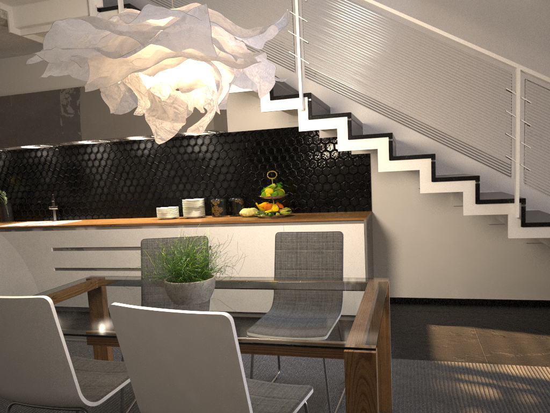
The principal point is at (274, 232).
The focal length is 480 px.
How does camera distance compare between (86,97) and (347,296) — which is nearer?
(347,296)

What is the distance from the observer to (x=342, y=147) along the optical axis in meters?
3.57

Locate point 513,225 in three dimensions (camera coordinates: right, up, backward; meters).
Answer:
(1.67, 0.05, -3.33)

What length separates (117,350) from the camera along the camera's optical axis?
3637mm

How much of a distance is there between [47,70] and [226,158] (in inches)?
113

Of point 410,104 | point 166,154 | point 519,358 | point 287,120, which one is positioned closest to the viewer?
point 519,358

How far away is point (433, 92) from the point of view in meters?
3.31

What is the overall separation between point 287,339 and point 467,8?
12.0 feet

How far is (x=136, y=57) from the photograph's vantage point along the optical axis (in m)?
1.85

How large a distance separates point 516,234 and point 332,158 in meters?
1.78

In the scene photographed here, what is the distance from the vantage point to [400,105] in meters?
3.37

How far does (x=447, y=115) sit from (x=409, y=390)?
1853 millimetres

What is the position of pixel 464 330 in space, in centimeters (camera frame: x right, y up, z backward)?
(147, -76, -368)

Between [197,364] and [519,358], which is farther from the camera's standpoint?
[519,358]

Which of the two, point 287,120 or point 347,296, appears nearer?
point 347,296

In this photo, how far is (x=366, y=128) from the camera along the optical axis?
4.38m

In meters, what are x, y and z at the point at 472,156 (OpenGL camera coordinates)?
(1.37, 0.53, -3.29)

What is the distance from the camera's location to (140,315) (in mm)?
1374

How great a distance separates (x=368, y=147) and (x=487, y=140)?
81 centimetres

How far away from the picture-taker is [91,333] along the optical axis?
1.81 meters

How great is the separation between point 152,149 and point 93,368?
3.23 m

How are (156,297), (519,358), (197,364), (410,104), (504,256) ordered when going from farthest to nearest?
(504,256)
(410,104)
(519,358)
(156,297)
(197,364)

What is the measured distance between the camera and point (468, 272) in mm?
4301
